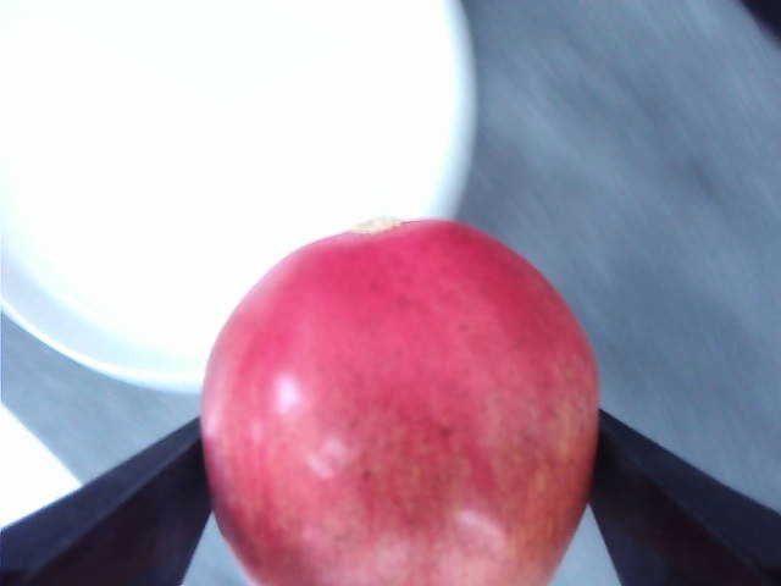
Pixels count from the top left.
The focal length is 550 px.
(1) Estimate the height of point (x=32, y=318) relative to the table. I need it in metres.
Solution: ~0.02 m
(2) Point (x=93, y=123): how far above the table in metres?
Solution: ~0.00 m
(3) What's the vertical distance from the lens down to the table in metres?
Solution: ~0.21 m
